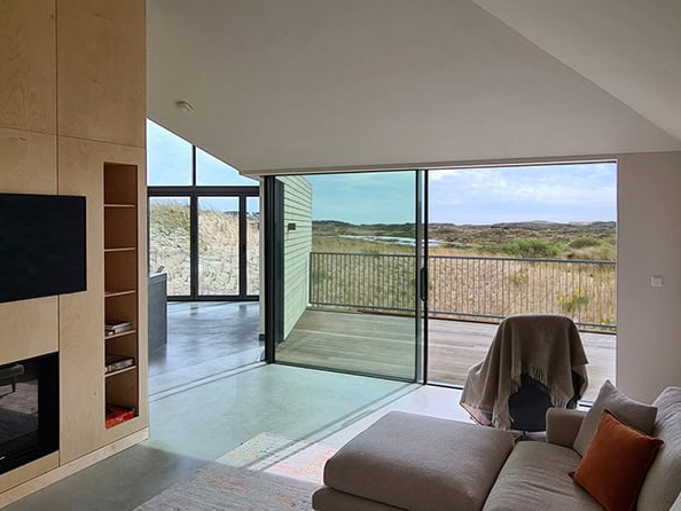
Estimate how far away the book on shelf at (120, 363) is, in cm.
411.7
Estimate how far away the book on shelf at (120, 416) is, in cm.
408.6
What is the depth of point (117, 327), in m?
4.102
